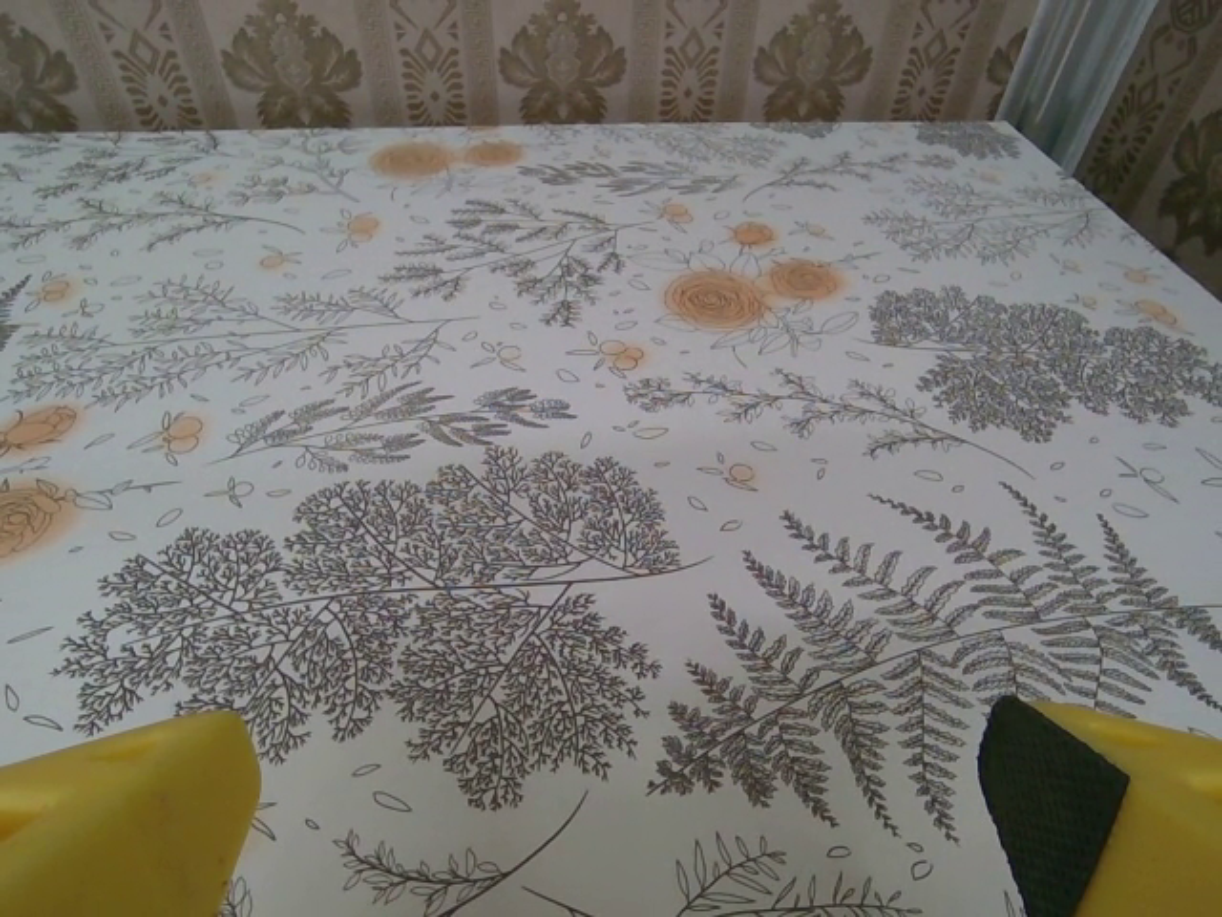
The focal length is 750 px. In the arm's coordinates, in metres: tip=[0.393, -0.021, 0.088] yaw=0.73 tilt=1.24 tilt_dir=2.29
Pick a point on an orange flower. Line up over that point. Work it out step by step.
Orange flower: at (718, 300)
Going straight down, the gripper lands at: (613, 912)
Offset right in the picture: about 0.043 m
Offset up in the picture: about 0.212 m
Picture right, in the arm's axes = (cos(yaw), sin(yaw)) = (cos(0.73), sin(0.73)) = (0.745, 0.667)
Picture up, in the arm's axes = (-sin(yaw), cos(yaw)) = (-0.667, 0.745)
Move = offset right * picture right + offset up * picture up = 0.043 * (0.745, 0.667) + 0.212 * (-0.667, 0.745) = (-0.109, 0.187) m
Goal = tip + move = (0.393, -0.021) + (-0.109, 0.187) = (0.284, 0.166) m
Length of the move = sqrt((-0.109)^2 + 0.187^2) = 0.216 m
Lined up already (within 0.02 m)? 0.216 >= 0.02, so no
